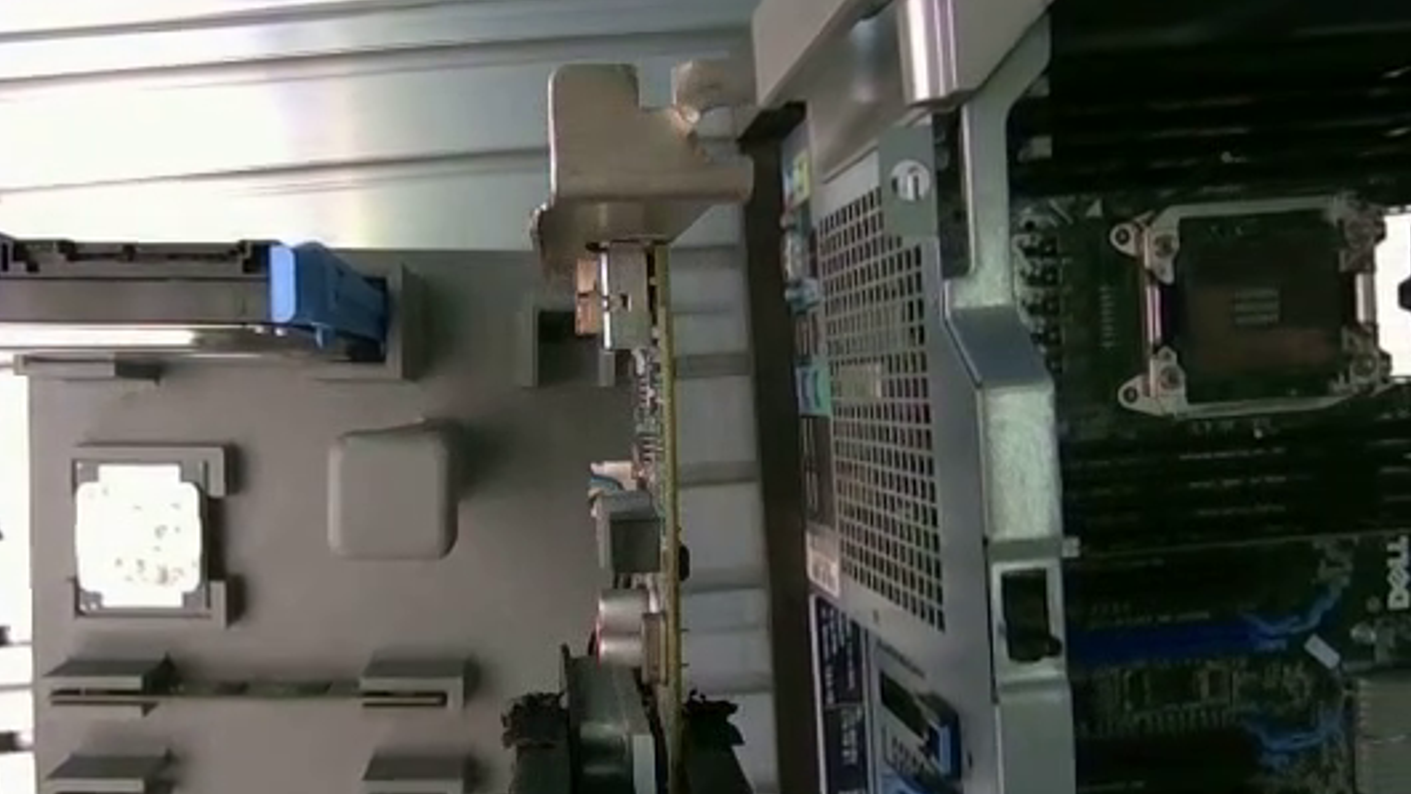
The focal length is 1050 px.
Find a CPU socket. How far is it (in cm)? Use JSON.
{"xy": [1260, 286], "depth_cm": 36.6}
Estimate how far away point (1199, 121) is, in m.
0.364
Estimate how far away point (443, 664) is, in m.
0.377
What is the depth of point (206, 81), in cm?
38.0
